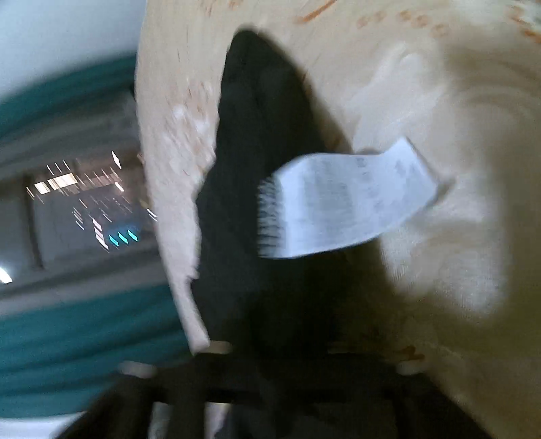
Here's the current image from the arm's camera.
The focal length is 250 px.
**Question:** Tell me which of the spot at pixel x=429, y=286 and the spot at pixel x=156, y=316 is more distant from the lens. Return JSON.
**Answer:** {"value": "spot at pixel x=156, y=316"}

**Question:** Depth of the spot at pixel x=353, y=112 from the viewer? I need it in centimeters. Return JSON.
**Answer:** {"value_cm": 8.3}

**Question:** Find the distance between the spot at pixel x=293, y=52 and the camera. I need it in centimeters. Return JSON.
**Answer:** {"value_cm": 9.9}

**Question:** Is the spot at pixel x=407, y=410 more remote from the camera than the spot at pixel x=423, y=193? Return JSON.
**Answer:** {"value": false}

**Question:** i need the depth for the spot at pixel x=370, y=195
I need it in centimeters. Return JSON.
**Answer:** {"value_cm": 8.4}

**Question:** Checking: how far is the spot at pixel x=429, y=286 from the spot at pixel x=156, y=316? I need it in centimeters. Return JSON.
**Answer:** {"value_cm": 141.3}

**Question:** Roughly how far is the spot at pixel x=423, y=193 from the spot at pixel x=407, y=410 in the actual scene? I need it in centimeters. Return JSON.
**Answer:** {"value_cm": 6.1}

